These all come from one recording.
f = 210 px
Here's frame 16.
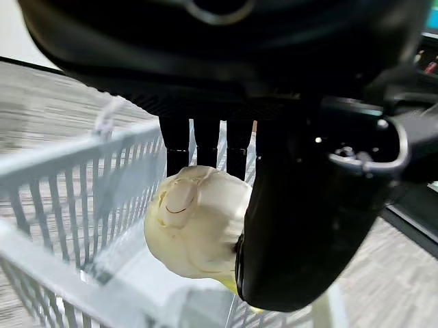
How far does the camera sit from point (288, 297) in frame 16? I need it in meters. 0.074 m
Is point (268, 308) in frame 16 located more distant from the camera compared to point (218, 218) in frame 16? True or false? false
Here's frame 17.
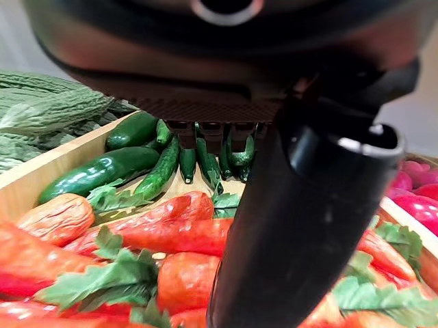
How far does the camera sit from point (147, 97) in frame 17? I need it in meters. 0.067 m
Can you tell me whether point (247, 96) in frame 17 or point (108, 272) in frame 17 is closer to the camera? point (247, 96) in frame 17
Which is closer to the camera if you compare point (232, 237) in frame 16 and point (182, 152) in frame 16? point (232, 237) in frame 16
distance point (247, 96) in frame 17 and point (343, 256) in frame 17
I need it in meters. 0.055 m
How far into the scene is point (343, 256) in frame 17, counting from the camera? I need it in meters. 0.060 m
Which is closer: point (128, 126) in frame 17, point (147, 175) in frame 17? point (147, 175) in frame 17
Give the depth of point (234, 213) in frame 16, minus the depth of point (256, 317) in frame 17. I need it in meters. 0.028 m
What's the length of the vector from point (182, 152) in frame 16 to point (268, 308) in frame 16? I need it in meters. 0.110 m
